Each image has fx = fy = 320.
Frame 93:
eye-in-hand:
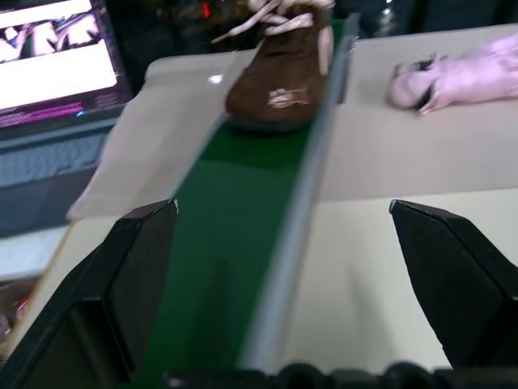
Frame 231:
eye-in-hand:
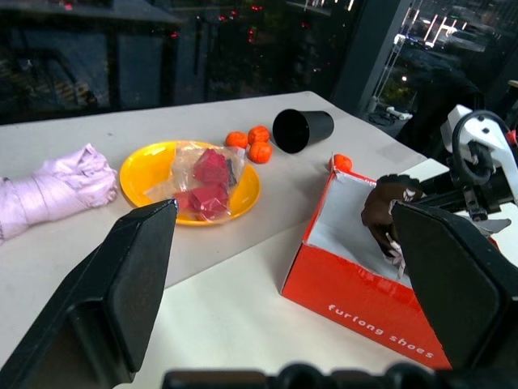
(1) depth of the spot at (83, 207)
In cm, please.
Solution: 34.5 centimeters from the camera.
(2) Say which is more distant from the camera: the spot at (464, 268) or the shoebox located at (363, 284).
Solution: The shoebox located at (363, 284) lies farther out.
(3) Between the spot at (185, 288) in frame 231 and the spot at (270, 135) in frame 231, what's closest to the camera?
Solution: The spot at (185, 288) in frame 231 is closer to the camera.
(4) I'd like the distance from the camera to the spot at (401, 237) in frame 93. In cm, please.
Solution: Roughly 10.2 centimeters from the viewpoint.
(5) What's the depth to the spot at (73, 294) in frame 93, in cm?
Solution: It's roughly 6.0 centimeters from the lens.
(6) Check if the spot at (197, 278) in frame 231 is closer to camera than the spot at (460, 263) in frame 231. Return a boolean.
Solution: False
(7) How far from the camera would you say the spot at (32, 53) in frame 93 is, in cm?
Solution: About 49.9 centimeters.
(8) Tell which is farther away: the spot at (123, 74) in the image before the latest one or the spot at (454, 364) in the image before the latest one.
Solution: The farther one is the spot at (123, 74) in the image before the latest one.
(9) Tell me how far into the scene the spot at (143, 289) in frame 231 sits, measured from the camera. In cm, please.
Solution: Its depth is about 7.3 centimeters.
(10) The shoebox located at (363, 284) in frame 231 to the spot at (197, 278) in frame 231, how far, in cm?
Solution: Looks like 15.9 centimeters.
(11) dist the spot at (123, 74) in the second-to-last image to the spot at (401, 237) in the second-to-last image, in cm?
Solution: 53.4 centimeters
